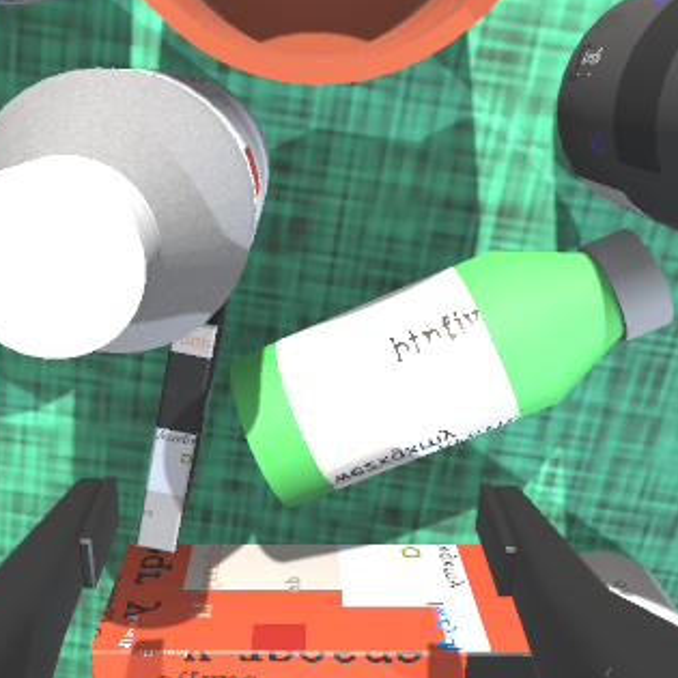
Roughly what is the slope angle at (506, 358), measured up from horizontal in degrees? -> 8
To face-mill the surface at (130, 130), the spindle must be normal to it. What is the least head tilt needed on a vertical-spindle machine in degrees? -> 58
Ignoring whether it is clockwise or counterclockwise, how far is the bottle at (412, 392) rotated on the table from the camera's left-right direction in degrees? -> 23
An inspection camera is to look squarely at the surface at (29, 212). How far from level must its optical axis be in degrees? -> 90
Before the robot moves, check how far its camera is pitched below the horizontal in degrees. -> 70
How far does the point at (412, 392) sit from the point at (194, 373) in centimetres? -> 5.9
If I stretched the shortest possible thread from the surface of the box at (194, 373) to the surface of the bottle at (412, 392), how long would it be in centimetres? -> 0.5
